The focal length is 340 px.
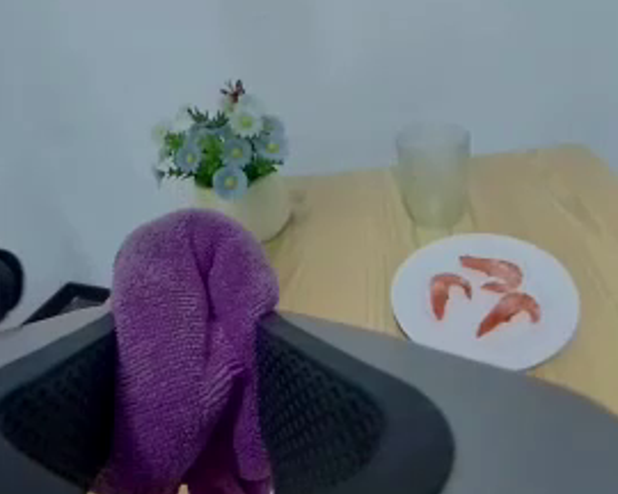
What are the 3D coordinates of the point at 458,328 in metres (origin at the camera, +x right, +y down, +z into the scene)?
(0.117, 0.066, 0.285)

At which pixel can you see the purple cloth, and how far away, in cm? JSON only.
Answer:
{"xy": [188, 273], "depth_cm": 10.3}

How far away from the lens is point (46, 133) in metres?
0.998

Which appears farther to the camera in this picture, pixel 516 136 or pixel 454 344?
pixel 516 136

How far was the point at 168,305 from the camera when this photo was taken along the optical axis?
0.324 ft

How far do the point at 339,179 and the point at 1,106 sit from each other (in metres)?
1.437

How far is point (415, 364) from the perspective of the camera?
8.8 cm

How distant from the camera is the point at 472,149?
79.5 centimetres

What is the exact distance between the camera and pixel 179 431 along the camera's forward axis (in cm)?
10.3

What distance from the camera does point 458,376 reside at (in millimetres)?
84

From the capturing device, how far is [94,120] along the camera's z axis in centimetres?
92.4

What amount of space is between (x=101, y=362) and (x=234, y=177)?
27.8cm

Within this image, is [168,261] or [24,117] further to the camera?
[24,117]

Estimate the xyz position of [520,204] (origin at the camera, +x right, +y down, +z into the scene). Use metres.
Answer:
(0.243, -0.036, 0.394)

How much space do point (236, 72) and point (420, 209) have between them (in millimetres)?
610

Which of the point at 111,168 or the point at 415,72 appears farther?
the point at 111,168

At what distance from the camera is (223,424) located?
0.371 ft

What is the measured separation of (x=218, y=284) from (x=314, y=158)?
2.618ft
